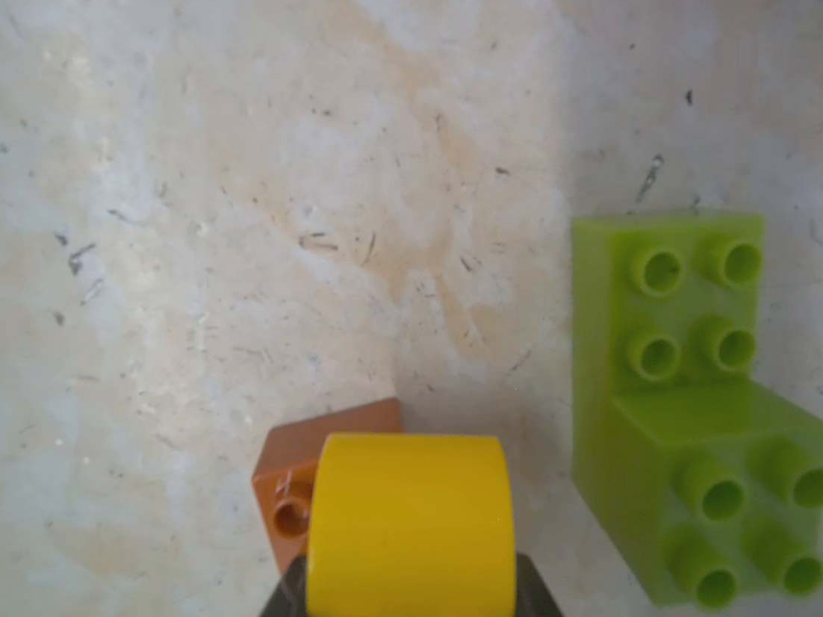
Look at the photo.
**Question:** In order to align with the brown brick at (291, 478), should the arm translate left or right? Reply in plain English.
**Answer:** To reach the brown brick at (291, 478), the hand has to go left.

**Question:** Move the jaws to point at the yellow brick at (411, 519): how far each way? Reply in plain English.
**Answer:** The alignment correction needed for the yellow brick at (411, 519) in the gripper's own frame is 0.1 cm left and 2.6 cm up.

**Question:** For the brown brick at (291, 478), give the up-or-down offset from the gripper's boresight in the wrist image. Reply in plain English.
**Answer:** Looking through the wrist camera, the vertical separation between the gripper's forward line and the brown brick at (291, 478) is 1.0 cm up.

